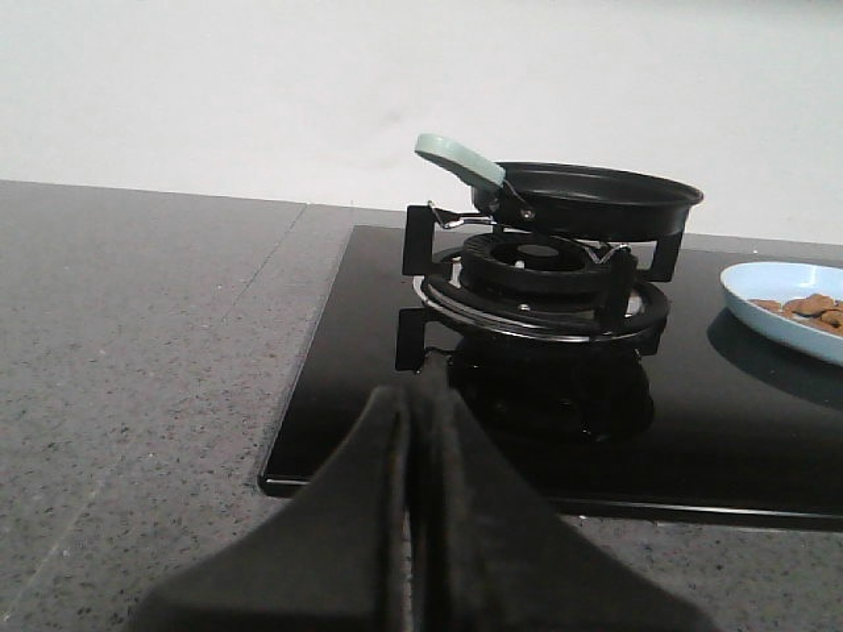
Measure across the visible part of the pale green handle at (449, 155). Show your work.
Physical size: about 5.6 cm
Edge pixels: (417, 138), (500, 184)
Size in pixels = sqrt((500 - 417)^2 + (184 - 138)^2) = 95 px
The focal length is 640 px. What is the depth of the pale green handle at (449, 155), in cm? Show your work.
Depth = focal length * physical size / size in pixels = 640 * 5.6 / 95 = 37.7 cm
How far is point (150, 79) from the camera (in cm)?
68.2
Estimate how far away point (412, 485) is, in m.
0.107
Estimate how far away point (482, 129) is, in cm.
70.3
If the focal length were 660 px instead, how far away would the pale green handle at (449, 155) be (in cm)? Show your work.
Depth = focal length * physical size / size in pixels = 660 * 5.6 / 95 = 38.9 cm
